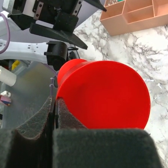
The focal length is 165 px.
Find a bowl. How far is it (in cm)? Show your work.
Pixel: (104, 96)
Opposite edges: (57, 92), (149, 96)
Size in the image = √((149 - 57)² + (96 - 92)²) = 92 px
Actual size ≈ 8.3 cm
Depth = focal length × actual size / size in the image = 165 × 8.3 / 92 = 14.9 cm
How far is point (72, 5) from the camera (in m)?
0.343
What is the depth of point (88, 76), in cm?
14.7
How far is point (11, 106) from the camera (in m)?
0.844
